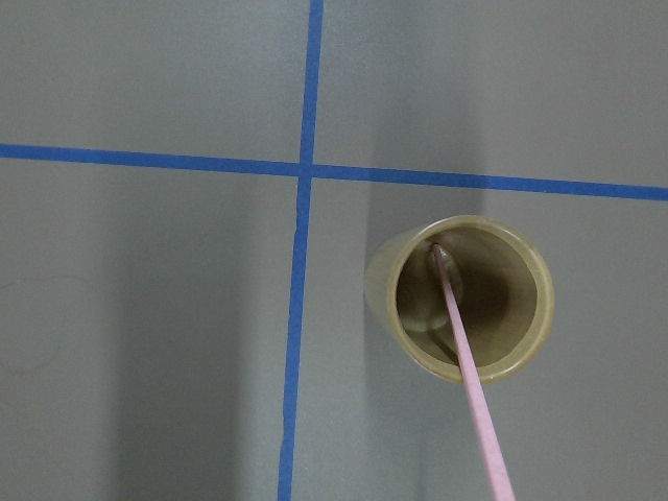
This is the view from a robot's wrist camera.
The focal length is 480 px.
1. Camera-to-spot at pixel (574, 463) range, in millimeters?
363
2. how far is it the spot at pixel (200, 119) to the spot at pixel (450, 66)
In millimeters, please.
190
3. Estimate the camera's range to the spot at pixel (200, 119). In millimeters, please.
355
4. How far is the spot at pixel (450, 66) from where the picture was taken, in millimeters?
363
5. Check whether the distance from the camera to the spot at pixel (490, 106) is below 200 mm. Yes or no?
no
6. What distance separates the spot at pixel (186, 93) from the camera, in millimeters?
355
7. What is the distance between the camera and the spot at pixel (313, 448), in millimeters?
357
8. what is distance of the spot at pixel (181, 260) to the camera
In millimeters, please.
354
